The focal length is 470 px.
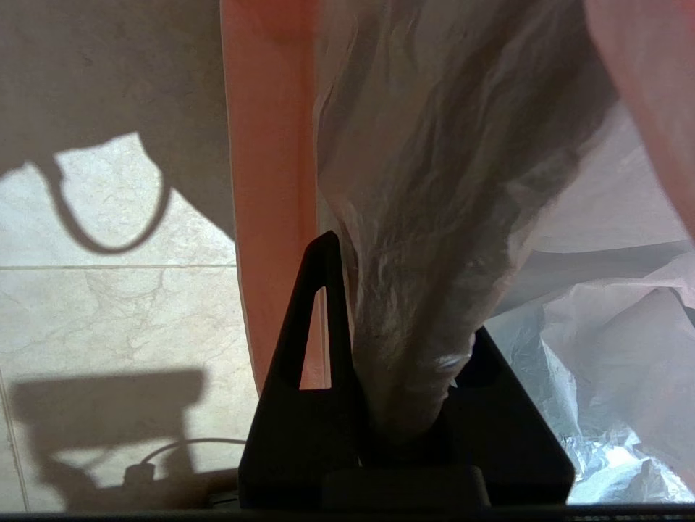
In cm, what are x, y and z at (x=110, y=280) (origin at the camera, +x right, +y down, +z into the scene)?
(-17.2, 1.4, 33.4)

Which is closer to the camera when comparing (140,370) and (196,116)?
(196,116)

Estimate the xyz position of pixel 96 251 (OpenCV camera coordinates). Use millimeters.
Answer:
(-174, -6, 319)

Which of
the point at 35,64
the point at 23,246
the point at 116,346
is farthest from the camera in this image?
the point at 116,346

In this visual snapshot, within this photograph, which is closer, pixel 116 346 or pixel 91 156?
pixel 91 156

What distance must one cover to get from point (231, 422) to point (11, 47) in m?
0.354

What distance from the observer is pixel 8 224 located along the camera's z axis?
0.944 ft

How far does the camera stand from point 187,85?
11.41 inches

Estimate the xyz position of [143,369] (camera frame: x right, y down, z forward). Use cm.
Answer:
(-17.1, 9.0, 38.7)

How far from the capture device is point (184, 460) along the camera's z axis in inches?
18.35

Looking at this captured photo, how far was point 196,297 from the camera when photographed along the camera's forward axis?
0.369 m

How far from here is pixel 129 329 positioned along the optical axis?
14.25 inches

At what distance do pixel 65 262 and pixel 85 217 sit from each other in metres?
0.037

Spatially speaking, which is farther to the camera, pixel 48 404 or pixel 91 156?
pixel 48 404

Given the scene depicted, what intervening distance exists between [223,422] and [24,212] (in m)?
0.265

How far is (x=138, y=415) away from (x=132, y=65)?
0.969 ft

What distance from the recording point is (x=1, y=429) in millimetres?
366

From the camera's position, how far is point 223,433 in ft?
1.528

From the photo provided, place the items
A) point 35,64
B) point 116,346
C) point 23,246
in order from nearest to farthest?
point 35,64 → point 23,246 → point 116,346

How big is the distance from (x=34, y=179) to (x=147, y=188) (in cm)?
6.5

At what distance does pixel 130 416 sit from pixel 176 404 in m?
0.040

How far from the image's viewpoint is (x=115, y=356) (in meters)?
0.370

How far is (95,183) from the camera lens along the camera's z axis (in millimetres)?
296
